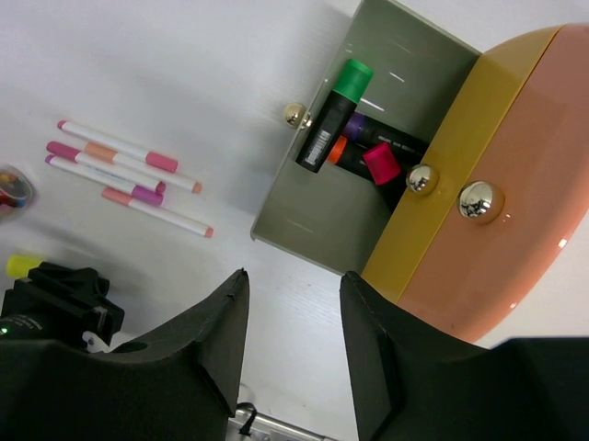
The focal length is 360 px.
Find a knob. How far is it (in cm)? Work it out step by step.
Position in the image: (481, 201)
Edges: (460, 193), (501, 210)
Size in pixels = √((501 − 460)² + (210 − 193)²) = 44 px
True size ≈ 2.1 cm
Depth = focal length × true size ÷ size in pixels = 360 × 2.1 ÷ 44 = 17.2 cm
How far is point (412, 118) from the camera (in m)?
0.35
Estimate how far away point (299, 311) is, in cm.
43.1
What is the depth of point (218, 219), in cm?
39.8
